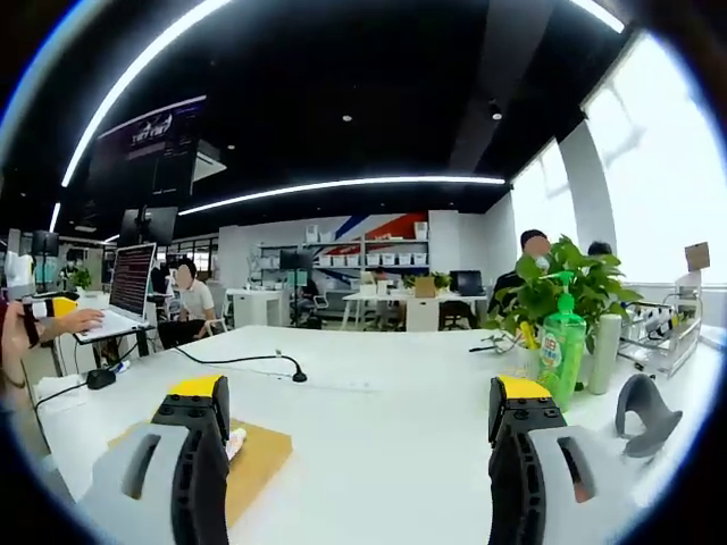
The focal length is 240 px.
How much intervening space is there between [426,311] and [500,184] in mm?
2946

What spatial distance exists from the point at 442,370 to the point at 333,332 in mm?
616

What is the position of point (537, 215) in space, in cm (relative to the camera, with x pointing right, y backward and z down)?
(257.0, -271.5, -83.0)

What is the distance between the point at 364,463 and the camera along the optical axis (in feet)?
0.824

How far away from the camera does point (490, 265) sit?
4630 mm

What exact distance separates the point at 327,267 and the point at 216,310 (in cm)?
330.0

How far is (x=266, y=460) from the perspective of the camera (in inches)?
8.34

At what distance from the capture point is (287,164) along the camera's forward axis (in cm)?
345.0

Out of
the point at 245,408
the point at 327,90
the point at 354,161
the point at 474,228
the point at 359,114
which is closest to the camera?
the point at 245,408

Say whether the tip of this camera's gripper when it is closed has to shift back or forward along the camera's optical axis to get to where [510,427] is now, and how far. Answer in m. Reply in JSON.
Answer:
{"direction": "back", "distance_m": 0.070}

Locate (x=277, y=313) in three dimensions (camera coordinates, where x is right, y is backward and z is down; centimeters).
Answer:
(-138.7, -380.9, 69.8)

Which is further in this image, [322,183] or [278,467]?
[322,183]

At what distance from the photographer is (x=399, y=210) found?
17.773 feet

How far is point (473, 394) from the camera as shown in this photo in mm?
427

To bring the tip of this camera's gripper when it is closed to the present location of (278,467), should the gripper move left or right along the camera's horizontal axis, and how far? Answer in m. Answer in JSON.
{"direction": "left", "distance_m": 0.119}

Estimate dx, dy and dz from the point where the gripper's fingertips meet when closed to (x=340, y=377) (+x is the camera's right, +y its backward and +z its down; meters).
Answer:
(-0.064, -0.445, 0.215)

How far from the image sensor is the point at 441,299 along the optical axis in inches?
107.31

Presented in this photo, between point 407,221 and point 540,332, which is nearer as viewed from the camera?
point 540,332

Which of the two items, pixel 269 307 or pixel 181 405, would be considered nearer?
pixel 181 405

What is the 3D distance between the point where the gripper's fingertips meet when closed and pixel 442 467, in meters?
0.249

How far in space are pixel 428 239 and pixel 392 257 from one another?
34.92 inches

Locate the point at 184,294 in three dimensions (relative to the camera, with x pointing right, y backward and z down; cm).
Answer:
(-160.4, -175.2, 20.4)

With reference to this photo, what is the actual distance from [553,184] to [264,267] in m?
5.846

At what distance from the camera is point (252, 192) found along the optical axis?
13.094 feet

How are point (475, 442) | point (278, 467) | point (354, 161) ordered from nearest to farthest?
point (278, 467) < point (475, 442) < point (354, 161)

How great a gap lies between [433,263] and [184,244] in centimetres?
641.9

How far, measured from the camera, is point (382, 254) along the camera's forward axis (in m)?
5.115
